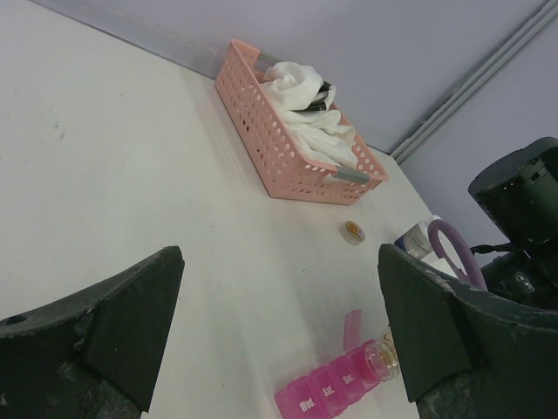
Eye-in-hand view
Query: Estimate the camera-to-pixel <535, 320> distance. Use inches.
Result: 2.7
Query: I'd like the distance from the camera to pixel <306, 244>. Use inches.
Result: 17.8
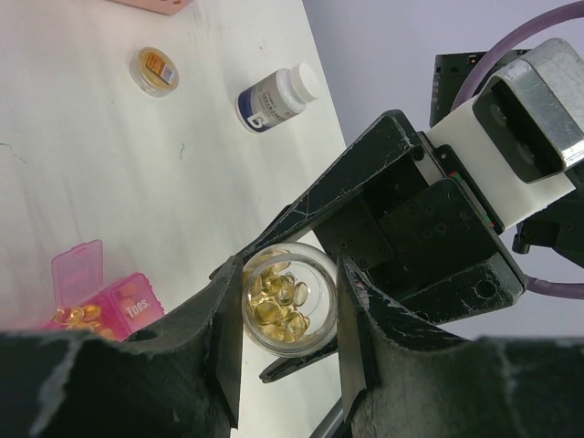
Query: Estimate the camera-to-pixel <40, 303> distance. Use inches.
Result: 8.0
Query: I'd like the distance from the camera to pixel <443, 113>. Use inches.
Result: 8.5
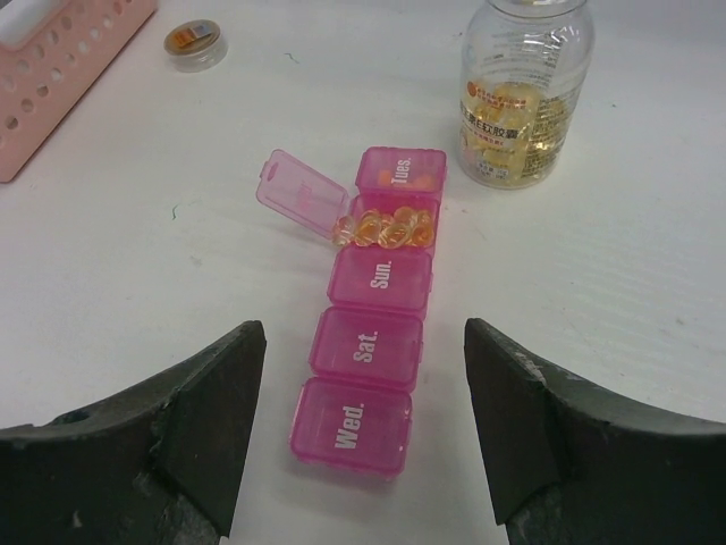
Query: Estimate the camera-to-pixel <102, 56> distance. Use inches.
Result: 12.0
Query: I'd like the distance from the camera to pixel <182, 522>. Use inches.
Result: 3.3
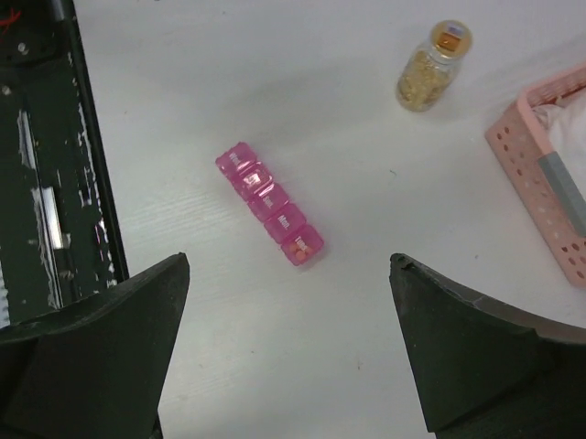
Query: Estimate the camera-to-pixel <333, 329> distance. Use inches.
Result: 14.4
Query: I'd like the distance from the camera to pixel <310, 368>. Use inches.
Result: 14.2
